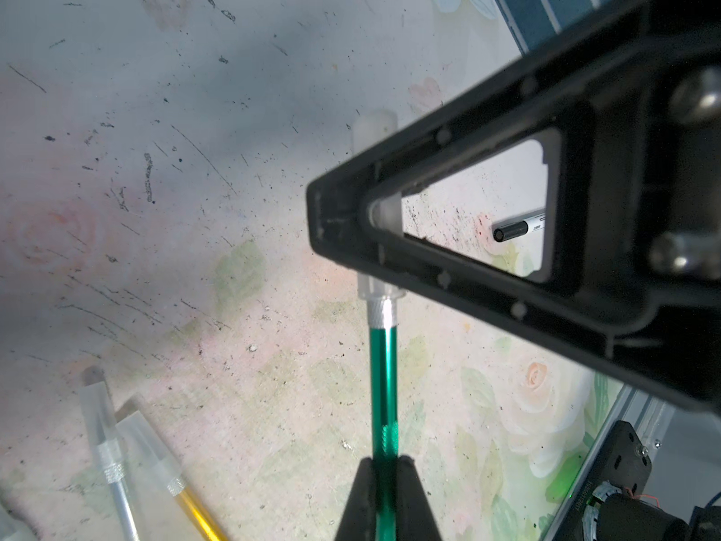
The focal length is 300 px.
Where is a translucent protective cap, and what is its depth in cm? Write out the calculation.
Pixel: (162, 466)
Opposite edges: (125, 418), (180, 490)
Apparent size = sqrt((180 - 125)**2 + (490 - 418)**2) = 91 px
Physical size ~ 4.8 cm
Depth = focal length * physical size / apparent size = 300 * 4.8 / 91 = 15.8 cm
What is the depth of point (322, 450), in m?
0.202
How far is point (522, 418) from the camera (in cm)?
28.2
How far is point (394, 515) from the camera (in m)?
0.082
